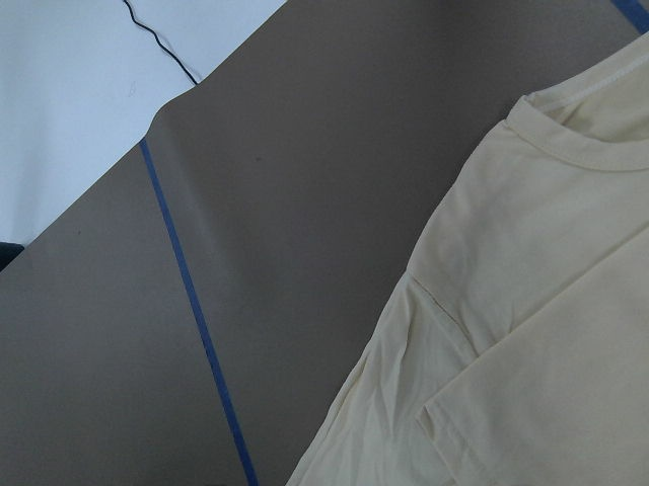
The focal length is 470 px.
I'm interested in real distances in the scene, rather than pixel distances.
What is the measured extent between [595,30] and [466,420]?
261 mm

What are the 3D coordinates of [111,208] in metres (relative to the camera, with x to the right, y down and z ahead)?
(-0.237, -0.037, 0.517)

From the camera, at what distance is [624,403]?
0.847 feet

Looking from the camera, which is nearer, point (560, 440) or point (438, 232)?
point (560, 440)

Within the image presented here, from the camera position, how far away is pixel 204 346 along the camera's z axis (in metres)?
0.424

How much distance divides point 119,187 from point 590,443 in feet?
1.589

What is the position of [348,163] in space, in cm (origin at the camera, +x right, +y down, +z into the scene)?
(1.8, -6.2, 37.2)

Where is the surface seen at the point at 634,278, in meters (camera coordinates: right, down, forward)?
(0.174, 0.021, 0.264)

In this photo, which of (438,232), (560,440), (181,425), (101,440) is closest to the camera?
(560,440)

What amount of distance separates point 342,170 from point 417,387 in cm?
17.3

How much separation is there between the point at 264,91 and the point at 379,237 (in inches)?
7.11

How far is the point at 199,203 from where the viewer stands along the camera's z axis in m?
0.449

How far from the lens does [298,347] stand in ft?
1.226

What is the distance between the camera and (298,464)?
1.181 feet

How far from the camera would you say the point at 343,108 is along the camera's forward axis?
1.251ft

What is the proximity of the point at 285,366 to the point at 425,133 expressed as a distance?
0.211 metres

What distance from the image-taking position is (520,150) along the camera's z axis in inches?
11.83

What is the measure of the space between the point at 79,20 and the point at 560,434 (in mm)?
902

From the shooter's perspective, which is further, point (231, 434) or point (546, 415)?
point (231, 434)

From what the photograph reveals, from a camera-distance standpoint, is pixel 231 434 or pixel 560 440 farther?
pixel 231 434

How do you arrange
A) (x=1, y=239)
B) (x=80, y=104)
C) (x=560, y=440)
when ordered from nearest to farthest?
(x=560, y=440)
(x=80, y=104)
(x=1, y=239)

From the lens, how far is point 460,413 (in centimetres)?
30.2

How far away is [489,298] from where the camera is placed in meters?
0.303
